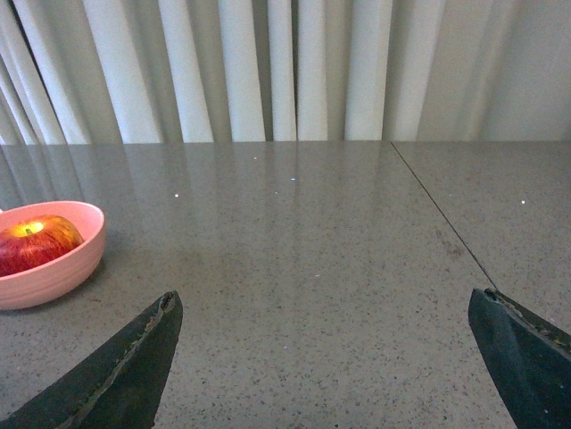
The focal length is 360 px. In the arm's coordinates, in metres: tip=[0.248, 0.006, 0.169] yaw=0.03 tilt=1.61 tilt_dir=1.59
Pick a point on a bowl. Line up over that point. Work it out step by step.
Bowl: at (53, 273)
Going straight down, the gripper lands: below the picture
Error right in the picture ≈ -0.206 m
Error up in the picture ≈ 0.162 m
Picture right, in the arm's axes = (cos(yaw), sin(yaw)) = (cos(0.03), sin(0.03)) = (1.000, 0.030)
Picture up, in the arm's axes = (-sin(yaw), cos(yaw)) = (-0.030, 1.000)
Move = error right × picture right + error up × picture up = -0.206 × (1.000, 0.030) + 0.162 × (-0.030, 1.000) = (-0.211, 0.156) m
New position = tip + move = (0.248, 0.006) + (-0.211, 0.156) = (0.037, 0.162) m
Distance to move = √((-0.211)² + 0.156²) = 0.262 m
Lined up before the move (within 0.02 m)? 0.262 ≥ 0.02, so no
